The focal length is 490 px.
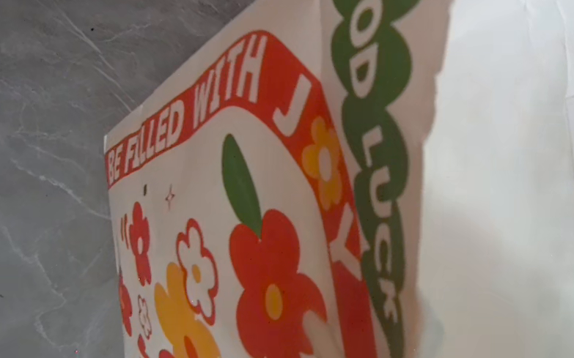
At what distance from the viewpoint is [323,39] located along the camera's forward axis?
0.279 ft

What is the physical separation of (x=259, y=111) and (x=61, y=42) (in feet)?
1.106

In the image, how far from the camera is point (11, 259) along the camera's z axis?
375 mm

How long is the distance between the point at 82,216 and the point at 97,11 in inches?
5.55

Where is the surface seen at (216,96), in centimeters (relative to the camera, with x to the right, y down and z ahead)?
(-1.6, -1.9, 12.5)

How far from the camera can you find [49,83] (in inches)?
15.39

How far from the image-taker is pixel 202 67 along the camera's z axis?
5.39 inches

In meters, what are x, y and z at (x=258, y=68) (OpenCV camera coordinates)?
(-0.005, -0.021, 0.104)

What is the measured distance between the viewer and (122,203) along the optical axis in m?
0.214

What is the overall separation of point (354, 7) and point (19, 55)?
0.376 meters

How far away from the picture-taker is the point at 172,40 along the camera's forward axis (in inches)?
15.22

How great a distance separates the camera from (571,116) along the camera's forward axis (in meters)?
0.158

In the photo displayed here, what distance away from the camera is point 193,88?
0.141 meters

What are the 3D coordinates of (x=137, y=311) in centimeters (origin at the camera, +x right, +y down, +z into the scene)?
(-5.1, 4.4, 18.9)

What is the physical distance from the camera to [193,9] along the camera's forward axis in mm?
389
